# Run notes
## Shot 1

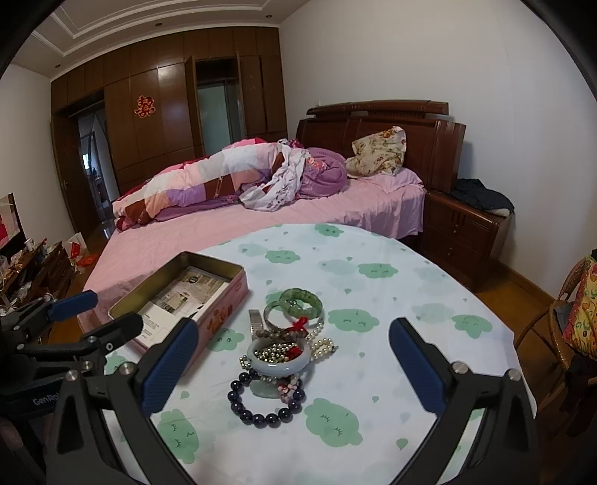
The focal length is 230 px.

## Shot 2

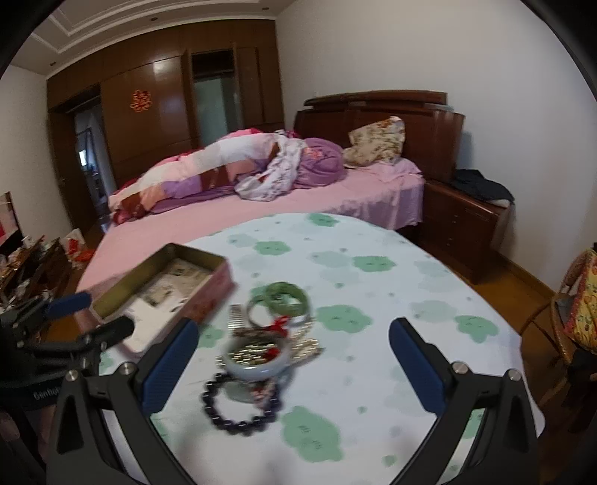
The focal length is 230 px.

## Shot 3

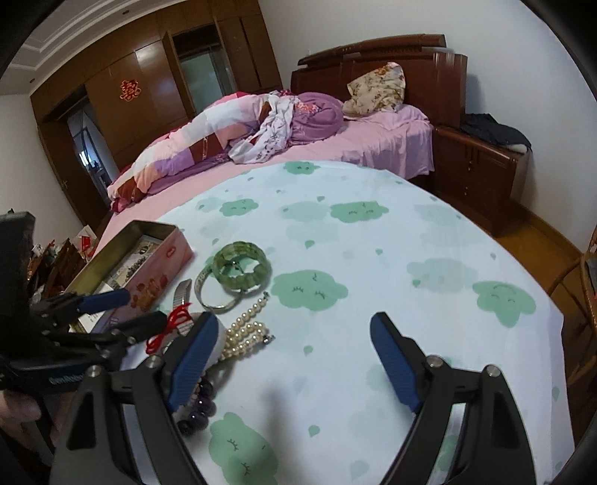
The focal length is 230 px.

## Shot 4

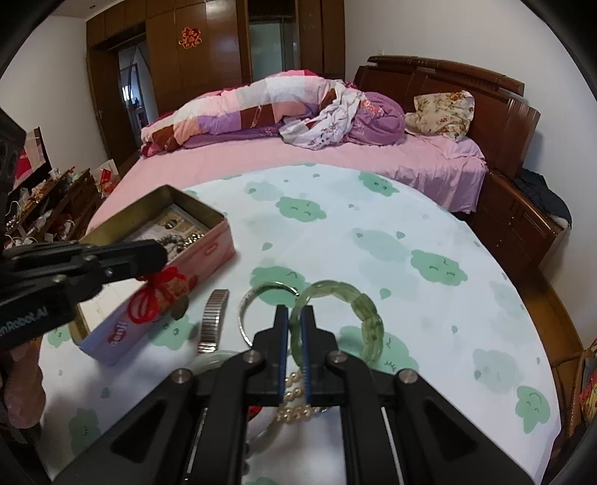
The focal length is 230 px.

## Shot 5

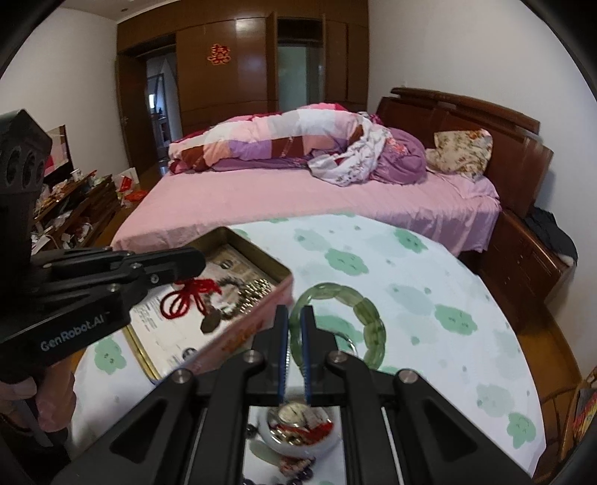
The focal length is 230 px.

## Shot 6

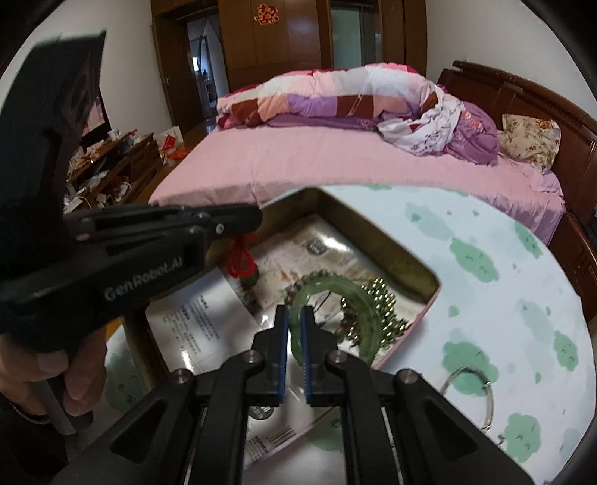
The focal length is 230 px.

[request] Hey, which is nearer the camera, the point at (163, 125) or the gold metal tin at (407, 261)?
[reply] The gold metal tin at (407, 261).
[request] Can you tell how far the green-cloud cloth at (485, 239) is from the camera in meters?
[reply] 0.20 m.
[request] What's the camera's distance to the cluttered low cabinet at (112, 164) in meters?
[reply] 1.33 m.
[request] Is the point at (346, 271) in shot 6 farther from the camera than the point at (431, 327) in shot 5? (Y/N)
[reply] N.
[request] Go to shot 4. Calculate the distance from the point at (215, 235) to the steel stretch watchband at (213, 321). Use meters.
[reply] 0.08 m.
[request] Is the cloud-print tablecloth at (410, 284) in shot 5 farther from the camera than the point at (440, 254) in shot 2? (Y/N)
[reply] N.
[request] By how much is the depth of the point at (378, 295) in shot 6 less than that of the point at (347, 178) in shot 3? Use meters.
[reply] 0.15 m.
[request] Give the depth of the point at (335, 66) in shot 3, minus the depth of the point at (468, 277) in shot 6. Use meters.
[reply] 1.30 m.
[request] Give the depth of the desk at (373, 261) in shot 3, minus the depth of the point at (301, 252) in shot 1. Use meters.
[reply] -0.24 m.
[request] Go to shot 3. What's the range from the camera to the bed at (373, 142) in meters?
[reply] 0.90 m.
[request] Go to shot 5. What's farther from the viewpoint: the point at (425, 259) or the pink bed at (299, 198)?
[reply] The pink bed at (299, 198).
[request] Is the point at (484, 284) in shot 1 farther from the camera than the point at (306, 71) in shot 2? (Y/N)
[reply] N.
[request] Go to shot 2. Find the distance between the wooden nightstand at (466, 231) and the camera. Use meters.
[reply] 0.99 m.
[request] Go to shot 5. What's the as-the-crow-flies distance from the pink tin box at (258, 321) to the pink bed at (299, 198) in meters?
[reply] 0.67 m.
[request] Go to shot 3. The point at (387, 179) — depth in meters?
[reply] 0.30 m.
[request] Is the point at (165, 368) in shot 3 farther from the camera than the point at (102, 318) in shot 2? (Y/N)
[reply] N.
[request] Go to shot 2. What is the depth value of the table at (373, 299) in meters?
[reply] 0.29 m.
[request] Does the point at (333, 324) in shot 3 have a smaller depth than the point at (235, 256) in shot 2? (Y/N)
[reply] Y.
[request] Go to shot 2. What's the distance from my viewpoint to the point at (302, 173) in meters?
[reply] 1.15 m.
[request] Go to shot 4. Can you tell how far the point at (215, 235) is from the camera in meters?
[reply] 0.21 m.
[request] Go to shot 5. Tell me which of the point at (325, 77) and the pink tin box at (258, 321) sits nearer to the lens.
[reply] The pink tin box at (258, 321).
